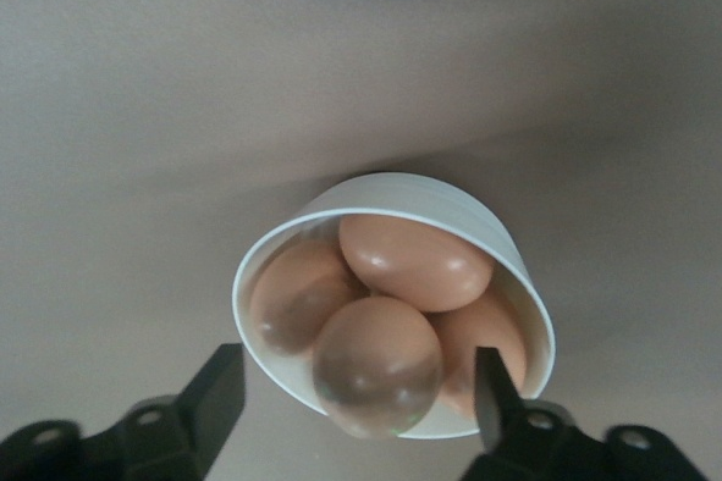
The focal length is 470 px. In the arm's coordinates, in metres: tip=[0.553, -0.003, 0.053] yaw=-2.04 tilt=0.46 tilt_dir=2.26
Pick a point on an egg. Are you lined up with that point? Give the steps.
Egg: at (376, 366)
Where the gripper would land: (362, 365)
Gap right in the picture ≈ 0.008 m
Gap up in the picture ≈ 0.016 m
Picture right, in the arm's axes = (cos(yaw), sin(yaw)) = (cos(-2.04), sin(-2.04)) = (-0.452, -0.892)
Picture up, in the arm's axes = (-sin(yaw), cos(yaw)) = (0.892, -0.452)
Move = gap right * picture right + gap up * picture up = 0.008 * (-0.452, -0.892) + 0.016 * (0.892, -0.452) = (0.011, -0.014) m
Target = tip + move = (0.553, -0.003) + (0.011, -0.014) = (0.564, -0.017) m
Length of the move = sqrt(0.011^2 + (-0.014)^2) = 0.018 m
Lined up (within 0.02 m)? 0.018 < 0.02, so yes
